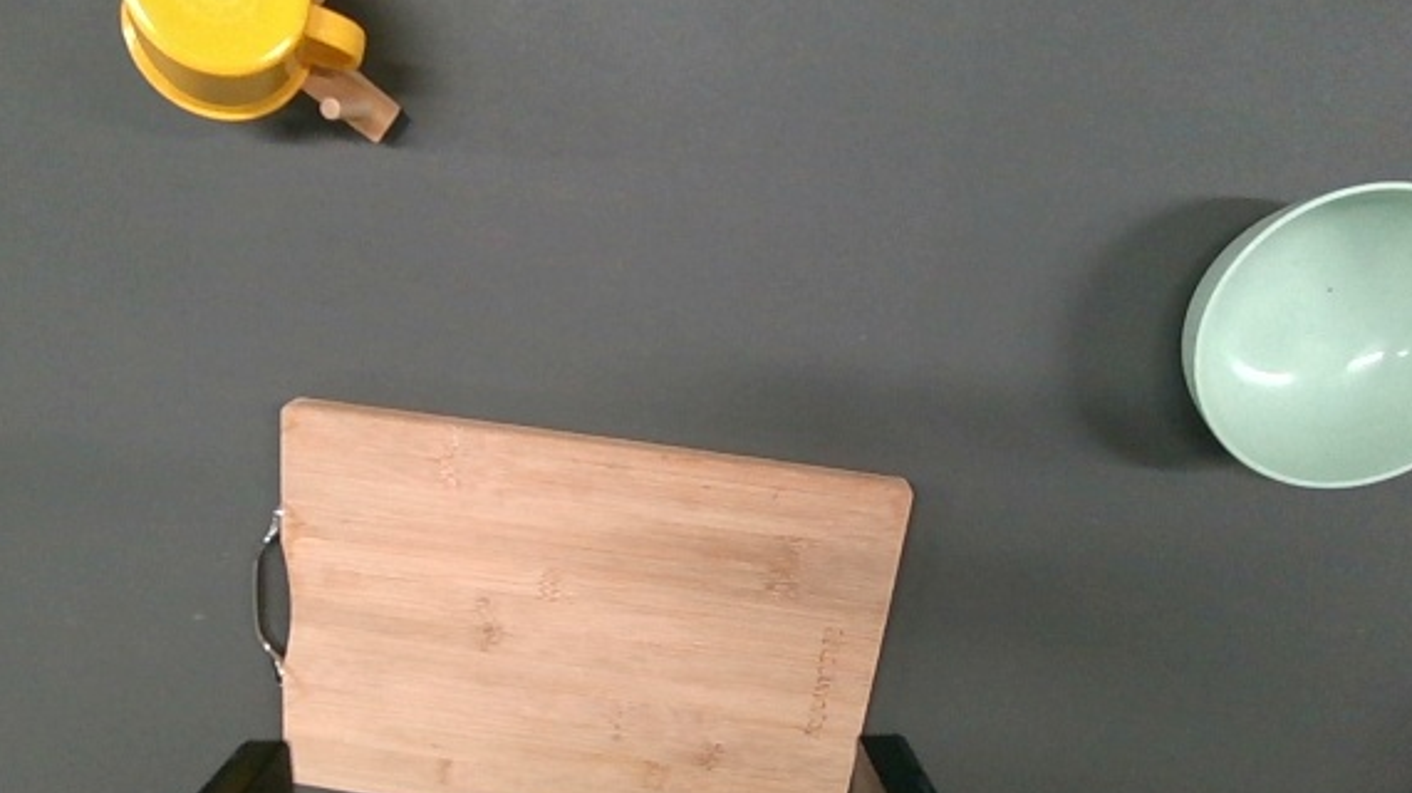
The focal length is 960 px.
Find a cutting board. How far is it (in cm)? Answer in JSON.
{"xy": [568, 630], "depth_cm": 52.7}
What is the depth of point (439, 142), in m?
0.47
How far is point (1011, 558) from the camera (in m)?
0.51
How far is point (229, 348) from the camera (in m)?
0.51
